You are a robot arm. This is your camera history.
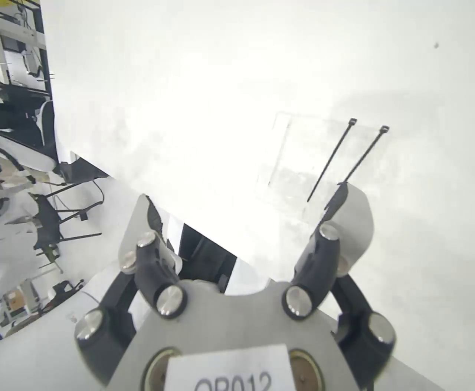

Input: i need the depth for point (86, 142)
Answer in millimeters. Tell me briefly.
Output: From the lens, point (86, 142) is about 429 millimeters away.
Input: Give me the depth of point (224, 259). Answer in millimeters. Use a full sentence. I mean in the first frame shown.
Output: The distance from the camera to point (224, 259) comes out to 759 millimeters.
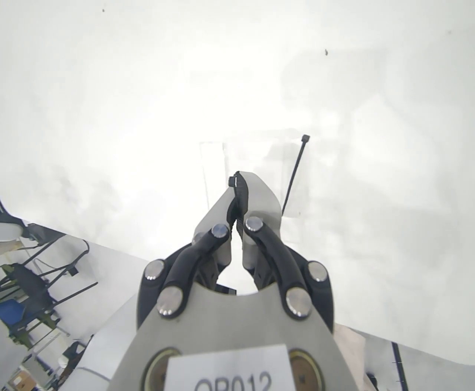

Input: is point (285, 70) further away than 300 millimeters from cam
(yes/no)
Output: no
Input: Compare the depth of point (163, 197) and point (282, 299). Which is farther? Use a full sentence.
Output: Between point (163, 197) and point (282, 299), the object deeper in the scene is point (163, 197).
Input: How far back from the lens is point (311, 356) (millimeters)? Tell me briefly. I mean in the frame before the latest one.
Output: The scene depth at point (311, 356) is 49 millimeters.
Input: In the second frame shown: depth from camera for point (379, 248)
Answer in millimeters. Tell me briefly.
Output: Judging by eye, point (379, 248) is 163 millimeters from the camera.
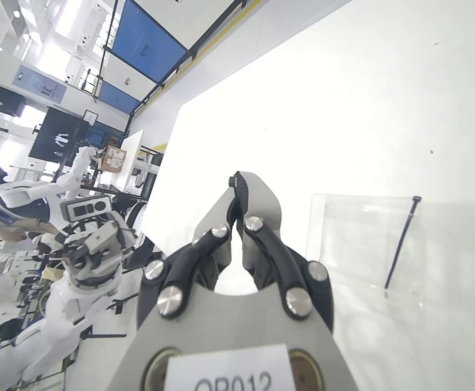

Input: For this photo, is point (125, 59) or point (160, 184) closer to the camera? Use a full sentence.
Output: Comparing point (125, 59) and point (160, 184), the smaller distance from the camera belongs to point (160, 184).
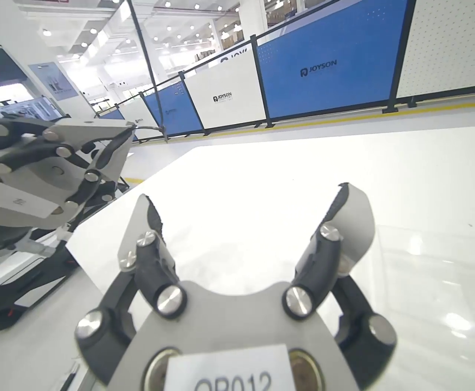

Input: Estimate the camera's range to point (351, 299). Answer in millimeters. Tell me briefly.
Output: The camera sees point (351, 299) at a depth of 71 millimeters.
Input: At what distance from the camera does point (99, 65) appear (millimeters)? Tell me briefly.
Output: Point (99, 65) has a depth from the camera of 4008 millimeters.
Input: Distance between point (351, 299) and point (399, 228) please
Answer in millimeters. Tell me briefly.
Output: Point (351, 299) and point (399, 228) are 234 millimeters apart.
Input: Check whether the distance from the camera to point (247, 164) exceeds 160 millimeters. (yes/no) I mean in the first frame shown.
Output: yes
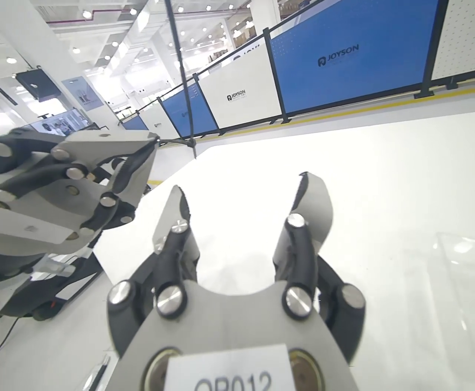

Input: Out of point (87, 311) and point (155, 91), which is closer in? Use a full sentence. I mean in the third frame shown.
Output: Between point (87, 311) and point (155, 91), the lens is nearest to point (87, 311).
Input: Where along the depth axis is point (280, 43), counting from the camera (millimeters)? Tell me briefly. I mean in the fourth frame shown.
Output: The scene depth at point (280, 43) is 1554 millimeters.
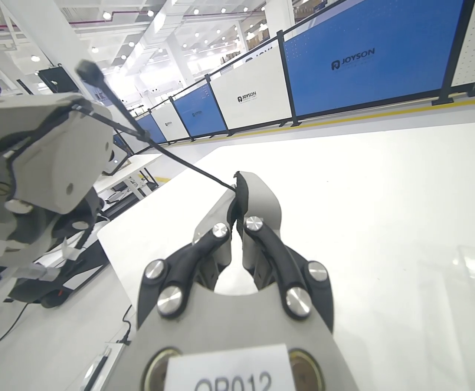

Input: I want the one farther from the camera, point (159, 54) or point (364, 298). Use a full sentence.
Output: Looking at point (159, 54) and point (364, 298), the one further back is point (159, 54).
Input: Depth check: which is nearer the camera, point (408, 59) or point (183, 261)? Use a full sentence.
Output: Of point (408, 59) and point (183, 261), nearest the camera position is point (183, 261).
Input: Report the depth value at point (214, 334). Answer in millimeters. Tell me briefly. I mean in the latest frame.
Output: Point (214, 334) appears at a camera distance of 49 millimeters.
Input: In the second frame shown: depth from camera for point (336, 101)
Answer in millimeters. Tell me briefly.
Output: Point (336, 101) is at a depth of 143 millimeters.
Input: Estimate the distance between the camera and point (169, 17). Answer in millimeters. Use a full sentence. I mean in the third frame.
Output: Seen from the camera, point (169, 17) lies at a depth of 2173 millimeters.
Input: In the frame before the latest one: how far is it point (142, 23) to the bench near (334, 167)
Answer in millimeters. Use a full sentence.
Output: The estimated distance from the bench near (334, 167) to point (142, 23) is 5805 millimeters.
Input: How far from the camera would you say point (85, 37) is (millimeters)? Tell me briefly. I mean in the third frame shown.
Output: Point (85, 37) sits 3447 millimeters from the camera.
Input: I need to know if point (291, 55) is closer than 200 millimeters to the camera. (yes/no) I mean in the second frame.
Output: yes
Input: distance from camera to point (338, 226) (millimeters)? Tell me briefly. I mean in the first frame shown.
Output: The photo places point (338, 226) at a depth of 81 millimeters.
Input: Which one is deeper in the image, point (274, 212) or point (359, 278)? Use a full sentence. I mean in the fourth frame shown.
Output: When point (359, 278) and point (274, 212) are compared by camera distance, the farther is point (274, 212).
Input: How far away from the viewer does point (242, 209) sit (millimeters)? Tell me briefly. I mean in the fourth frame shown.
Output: Point (242, 209) lies at roughly 353 millimeters from the camera.
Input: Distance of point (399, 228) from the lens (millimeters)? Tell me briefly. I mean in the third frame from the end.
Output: Looking through the camera, point (399, 228) is about 233 millimeters away.
